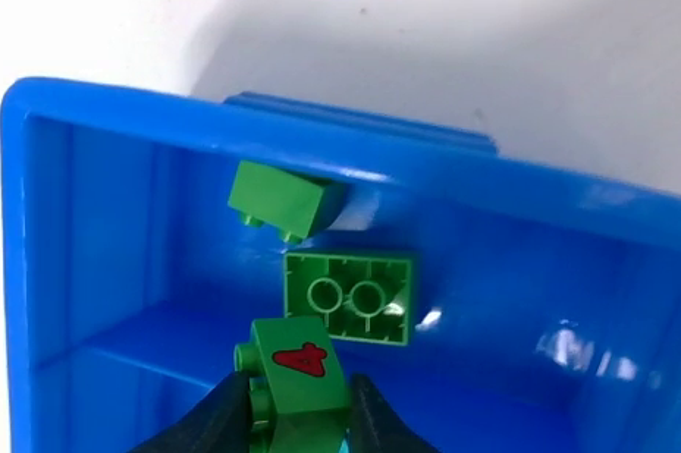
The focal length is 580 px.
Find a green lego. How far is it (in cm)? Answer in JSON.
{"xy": [300, 204], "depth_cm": 19.5}
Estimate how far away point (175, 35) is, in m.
0.229
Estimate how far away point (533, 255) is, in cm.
20.8
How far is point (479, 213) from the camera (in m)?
0.209
